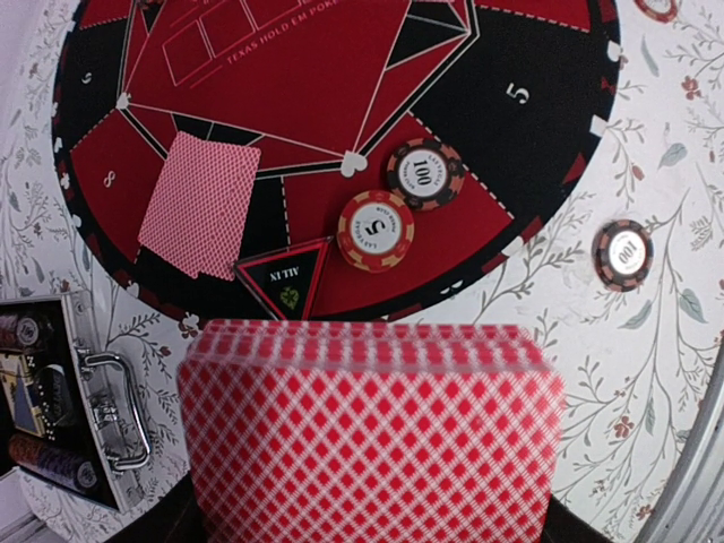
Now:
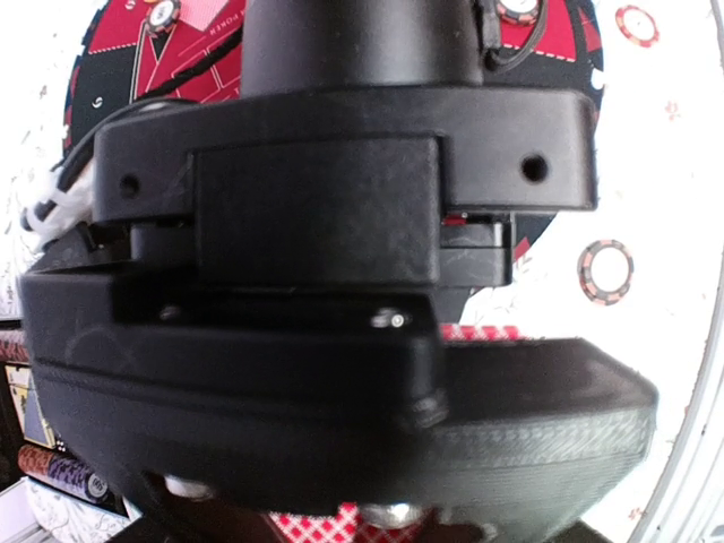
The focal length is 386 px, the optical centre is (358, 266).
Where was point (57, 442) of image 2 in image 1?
[46, 431]
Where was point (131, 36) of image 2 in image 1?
[122, 9]
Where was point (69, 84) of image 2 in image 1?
[59, 61]
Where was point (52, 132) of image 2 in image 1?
[42, 112]
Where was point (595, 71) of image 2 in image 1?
[611, 44]
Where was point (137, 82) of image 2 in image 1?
[127, 57]
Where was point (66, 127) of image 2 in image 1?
[55, 104]
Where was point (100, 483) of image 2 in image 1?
[90, 474]
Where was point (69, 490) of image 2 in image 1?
[58, 480]
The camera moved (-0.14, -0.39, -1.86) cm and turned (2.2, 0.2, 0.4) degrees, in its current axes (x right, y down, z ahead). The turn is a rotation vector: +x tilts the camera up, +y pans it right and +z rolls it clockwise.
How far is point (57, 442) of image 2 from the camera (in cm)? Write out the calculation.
Same point in image 1: (46, 431)
Lens distortion: too large to triangulate
Depth by eye ≈ 29.2 cm
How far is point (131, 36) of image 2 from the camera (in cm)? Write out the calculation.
Same point in image 1: (122, 9)
Lens distortion: too large to triangulate
Depth by eye ≈ 27.7 cm
